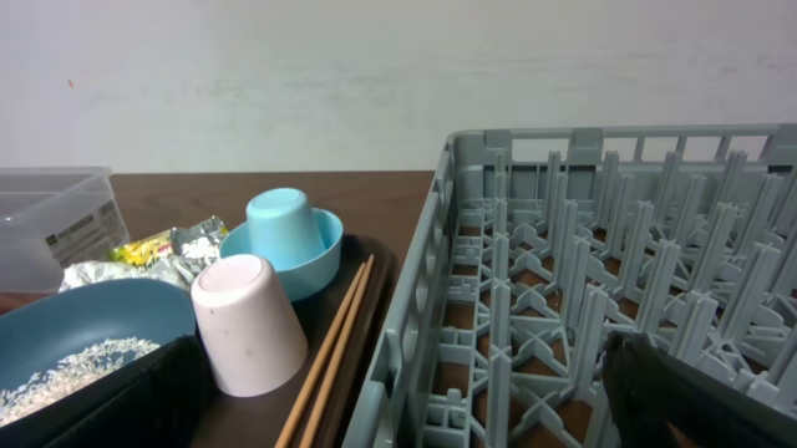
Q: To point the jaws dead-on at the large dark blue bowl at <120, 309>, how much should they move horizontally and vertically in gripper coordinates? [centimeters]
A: left: 23.5, down: 13.8
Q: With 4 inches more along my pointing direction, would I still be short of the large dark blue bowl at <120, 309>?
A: yes
